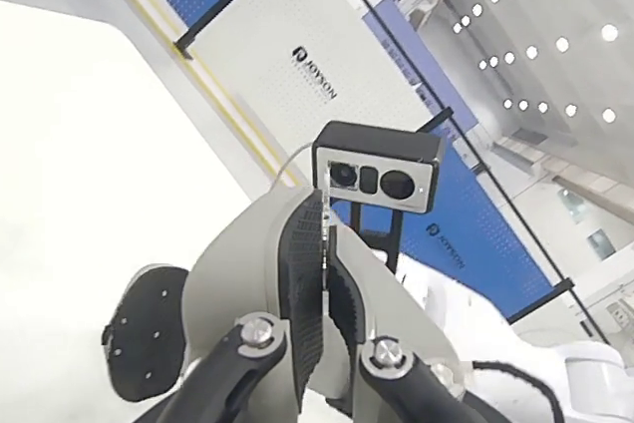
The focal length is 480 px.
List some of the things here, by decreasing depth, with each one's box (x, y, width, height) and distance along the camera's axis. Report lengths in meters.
1. blue partition panel: [363, 146, 188, 169], 3.183 m
2. black depth camera: [313, 122, 134, 91], 0.238 m

